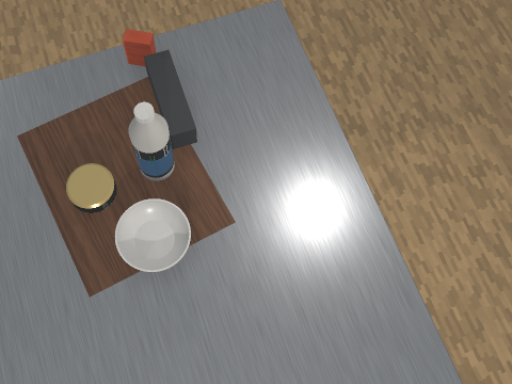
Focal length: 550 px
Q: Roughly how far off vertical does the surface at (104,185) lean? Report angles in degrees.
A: ~90°
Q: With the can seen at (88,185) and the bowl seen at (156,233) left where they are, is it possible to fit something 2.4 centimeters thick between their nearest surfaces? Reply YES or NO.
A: YES
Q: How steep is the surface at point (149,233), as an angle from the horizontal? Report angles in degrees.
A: ~0°
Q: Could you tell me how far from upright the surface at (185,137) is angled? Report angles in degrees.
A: ~1°
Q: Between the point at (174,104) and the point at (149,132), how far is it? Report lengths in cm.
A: ~15.9 centimeters
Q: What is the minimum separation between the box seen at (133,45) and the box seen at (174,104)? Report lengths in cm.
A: ~0.7 centimeters
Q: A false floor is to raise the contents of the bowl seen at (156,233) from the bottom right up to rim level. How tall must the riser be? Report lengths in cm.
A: ~3.0 centimeters
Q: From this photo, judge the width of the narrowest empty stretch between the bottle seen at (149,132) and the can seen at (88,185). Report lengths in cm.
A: ~5.0 centimeters
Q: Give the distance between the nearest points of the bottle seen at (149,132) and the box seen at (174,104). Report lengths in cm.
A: ~0.8 centimeters
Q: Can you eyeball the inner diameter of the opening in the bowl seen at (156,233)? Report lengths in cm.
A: ~12.2 centimeters
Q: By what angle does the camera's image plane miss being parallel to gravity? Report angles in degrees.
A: ~69°
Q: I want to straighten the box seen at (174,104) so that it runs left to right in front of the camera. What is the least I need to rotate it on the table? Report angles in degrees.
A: ~71°
